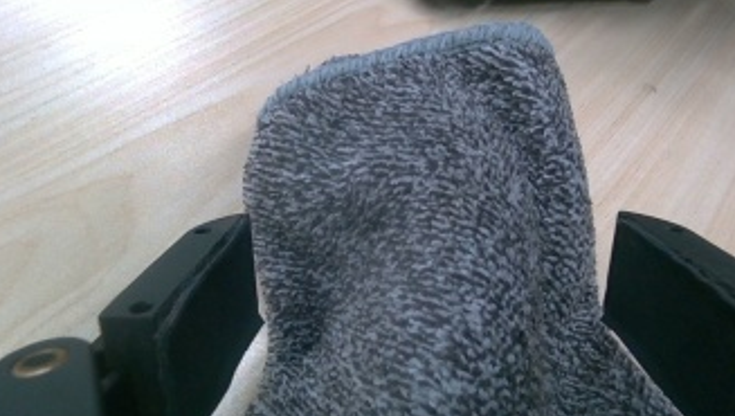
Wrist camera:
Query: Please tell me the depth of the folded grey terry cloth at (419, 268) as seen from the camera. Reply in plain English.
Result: The depth is 9.4 cm.
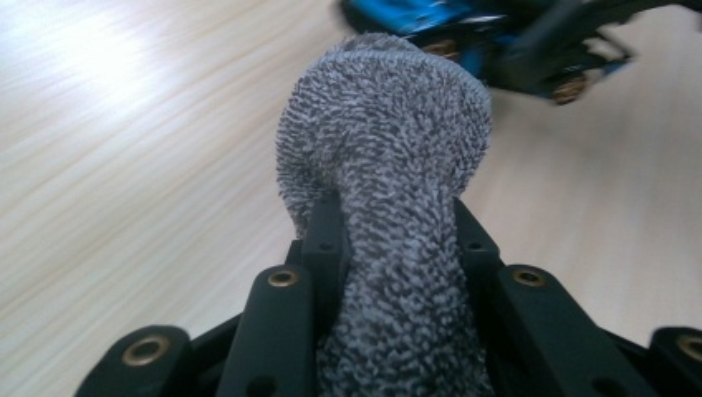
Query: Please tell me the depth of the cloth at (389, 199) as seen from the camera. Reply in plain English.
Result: The depth is 7.6 cm.
